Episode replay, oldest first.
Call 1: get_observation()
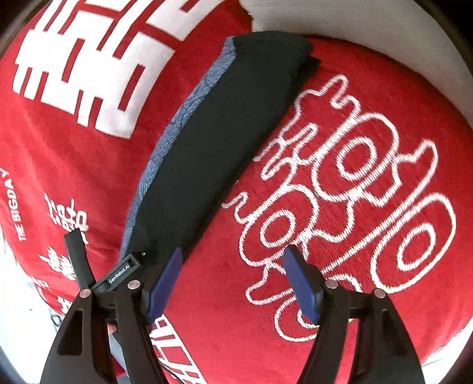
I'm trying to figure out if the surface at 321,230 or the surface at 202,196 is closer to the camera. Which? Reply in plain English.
The surface at 321,230 and the surface at 202,196 differ in depth, and the closer of them is the surface at 321,230.

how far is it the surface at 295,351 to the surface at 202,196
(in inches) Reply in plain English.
From the surface at 295,351 to the surface at 202,196 it is 7.1 in.

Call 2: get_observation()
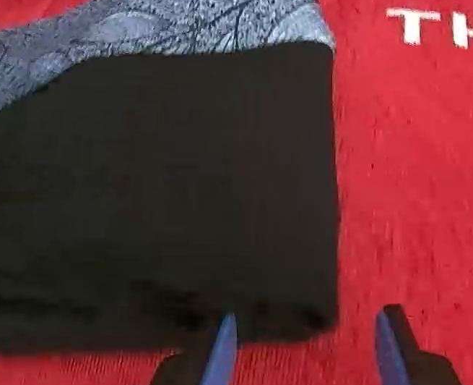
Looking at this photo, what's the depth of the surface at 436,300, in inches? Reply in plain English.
The camera depth at the surface at 436,300 is 5.5 in.

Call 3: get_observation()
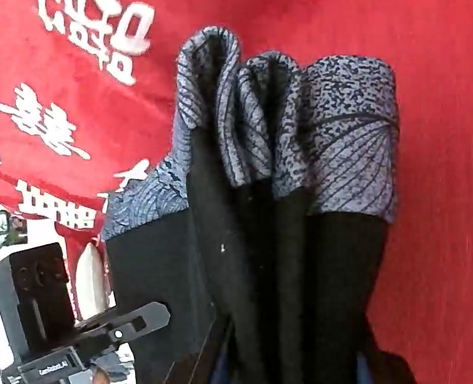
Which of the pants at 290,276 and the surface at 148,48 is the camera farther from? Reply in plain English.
In this photo, of the pants at 290,276 and the surface at 148,48, the more distant one is the surface at 148,48.

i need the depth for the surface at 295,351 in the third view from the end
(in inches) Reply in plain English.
The image puts the surface at 295,351 in the third view from the end at a depth of 4.3 in.

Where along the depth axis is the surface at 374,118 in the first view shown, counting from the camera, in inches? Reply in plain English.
The distance between the lens and the surface at 374,118 in the first view shown is 3.7 in.

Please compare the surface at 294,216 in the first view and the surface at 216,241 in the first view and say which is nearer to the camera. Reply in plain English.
In the comparison between the surface at 294,216 in the first view and the surface at 216,241 in the first view, the closer to the camera is the surface at 294,216 in the first view.

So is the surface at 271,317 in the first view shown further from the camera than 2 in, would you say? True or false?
True

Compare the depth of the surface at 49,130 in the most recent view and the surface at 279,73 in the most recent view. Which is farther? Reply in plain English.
Seen from the camera, of the surface at 49,130 in the most recent view and the surface at 279,73 in the most recent view the further one is the surface at 49,130 in the most recent view.

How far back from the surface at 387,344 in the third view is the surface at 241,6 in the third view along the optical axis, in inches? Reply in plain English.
Depth-wise, the surface at 241,6 in the third view exceeds the surface at 387,344 in the third view by 4.0 in.

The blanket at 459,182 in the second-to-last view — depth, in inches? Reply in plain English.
In camera coordinates, the blanket at 459,182 in the second-to-last view has a depth of 6.2 in.

